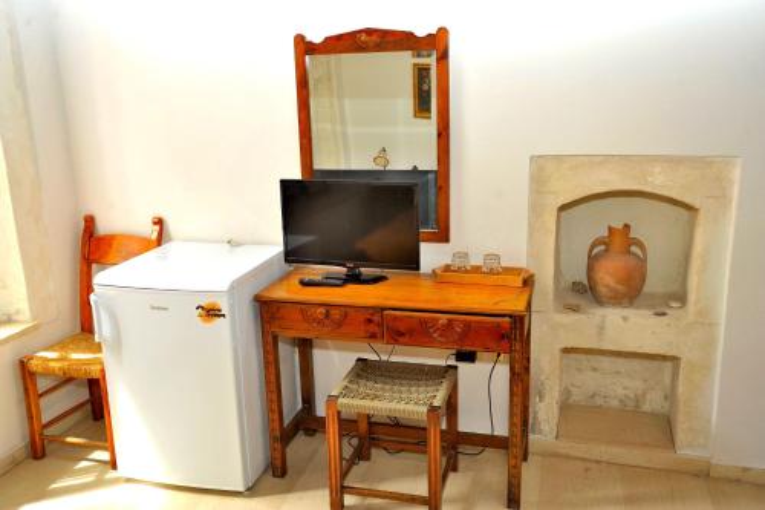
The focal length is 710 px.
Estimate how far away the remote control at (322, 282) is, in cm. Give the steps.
Edges: (298, 281), (345, 283)
Actual size across the line of sight ≈ 19.3 cm
Size in the image = √((345 − 298)² + (283 − 281)²) = 47 px
Depth = focal length × actual size / size in the image = 710 × 19.3 / 47 = 291.6 cm
